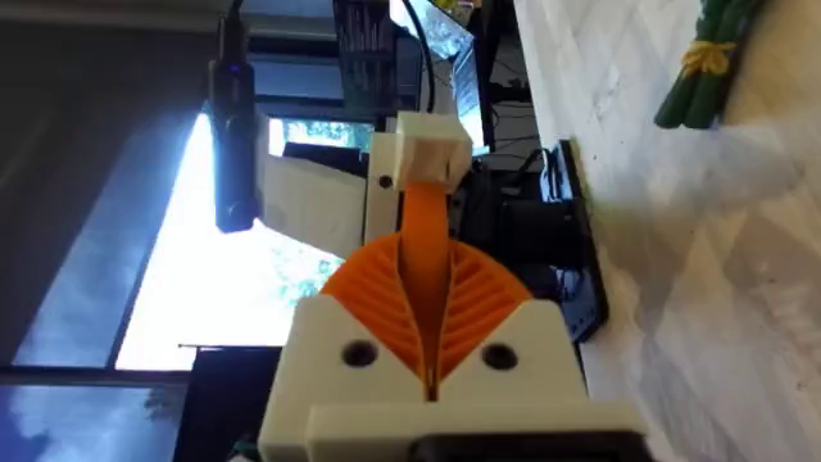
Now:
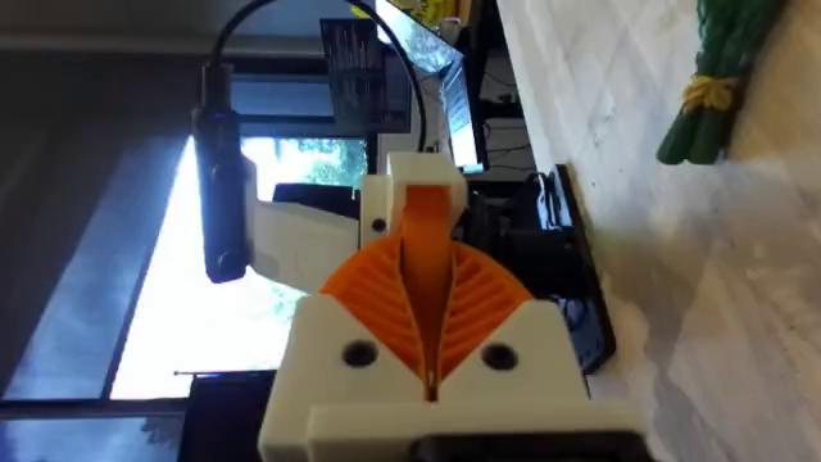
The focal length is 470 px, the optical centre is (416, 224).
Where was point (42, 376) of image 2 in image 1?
[48, 344]
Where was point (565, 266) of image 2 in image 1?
[563, 237]
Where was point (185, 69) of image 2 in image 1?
[197, 47]
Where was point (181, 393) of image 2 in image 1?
[184, 366]
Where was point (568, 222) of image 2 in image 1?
[569, 195]
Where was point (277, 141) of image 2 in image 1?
[286, 125]
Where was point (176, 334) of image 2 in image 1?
[180, 309]
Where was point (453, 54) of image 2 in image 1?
[464, 40]
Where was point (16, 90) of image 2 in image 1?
[29, 62]
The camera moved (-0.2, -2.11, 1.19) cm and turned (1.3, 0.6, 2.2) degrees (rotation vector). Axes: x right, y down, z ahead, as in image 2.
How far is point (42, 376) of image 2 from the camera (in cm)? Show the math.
In image 1: (48, 344)
Lens distortion: small
Without the rotation = (48, 344) rotated by (-1.3, -0.6, -2.2) degrees = (43, 371)
Shift in y = 371 − 376 = -5 px, too small to triangulate
Estimated depth ≈ 229.3 cm
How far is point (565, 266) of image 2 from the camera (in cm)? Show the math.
In image 1: (563, 237)
Lens distortion: small
Without the rotation = (563, 237) rotated by (-1.3, -0.6, -2.2) degrees = (558, 242)
Shift in y = 242 − 266 = -24 px
Pixels from centre = 242 − 224 = 18 px
Depth = (focal length × move down − pixels from centre × move ahead) ÷ shift = (470 × (-2.11) − 18 × 1.19) ÷ (-24) = (-991.7 − 21.42) ÷ (-24) = -1013.12 ÷ (-24) = 42.2 cm
